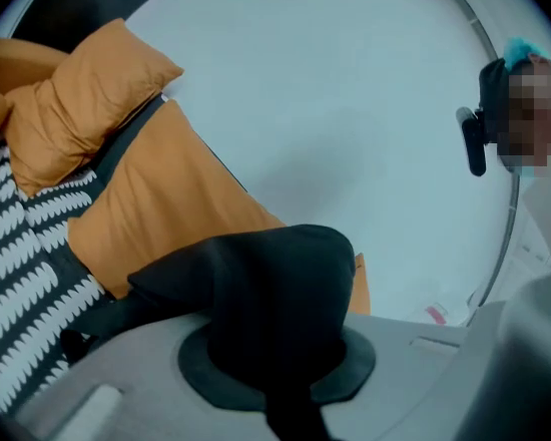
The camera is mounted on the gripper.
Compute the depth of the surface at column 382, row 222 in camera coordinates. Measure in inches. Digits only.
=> 19.9
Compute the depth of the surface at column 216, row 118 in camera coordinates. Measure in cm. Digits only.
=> 36.7
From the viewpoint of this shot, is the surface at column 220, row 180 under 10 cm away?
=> No
